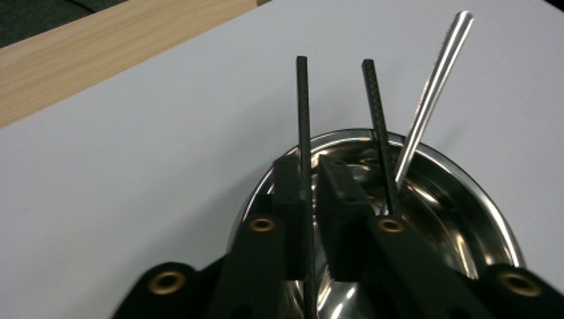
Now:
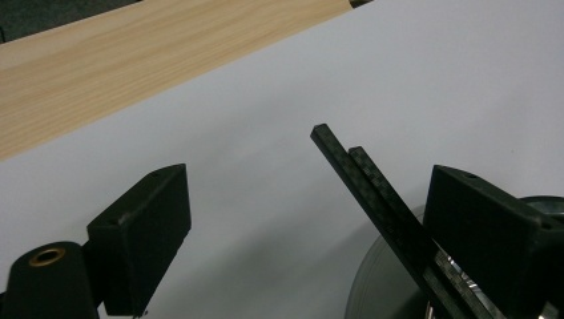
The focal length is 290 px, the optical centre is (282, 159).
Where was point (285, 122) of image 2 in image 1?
[188, 104]
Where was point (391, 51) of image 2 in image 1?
[282, 40]
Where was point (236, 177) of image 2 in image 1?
[145, 148]
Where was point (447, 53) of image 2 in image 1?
[332, 37]
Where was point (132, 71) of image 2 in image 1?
[67, 77]
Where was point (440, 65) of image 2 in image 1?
[325, 48]
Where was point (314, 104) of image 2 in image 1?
[213, 87]
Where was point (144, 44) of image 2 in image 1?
[77, 55]
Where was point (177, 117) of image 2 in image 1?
[98, 108]
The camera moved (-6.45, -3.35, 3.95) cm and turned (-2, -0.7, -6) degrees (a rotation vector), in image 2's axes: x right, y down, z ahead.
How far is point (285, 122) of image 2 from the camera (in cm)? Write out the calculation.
Same point in image 1: (188, 104)
Lens distortion: small
Corrected for the turn = (188, 104) rotated by (2, 0.7, 6) degrees = (198, 84)
Parallax in x = 198 - 285 = -87 px
Pixels from centre = 198 - 282 = -84 px
Depth = (focal length · move right - pixels from centre · move ahead) / parallax = (290 · (-6.45) - (-84) · 3.95) / (-87) = (-1870.5 - (-331.8)) / (-87) = -1538.7 / (-87) = 17.7 cm
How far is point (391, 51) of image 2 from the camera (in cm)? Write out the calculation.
Same point in image 1: (282, 40)
Lens distortion: small
Corrected for the turn = (282, 40) rotated by (2, 0.7, 6) degrees = (299, 29)
Parallax in x = 299 - 391 = -92 px
Pixels from centre = 299 - 282 = 17 px
Depth = (focal length · move right - pixels from centre · move ahead) / parallax = (290 · (-6.45) - 17 · 3.95) / (-92) = (-1870.5 - 67.15) / (-92) = -1937.65 / (-92) = 21.1 cm
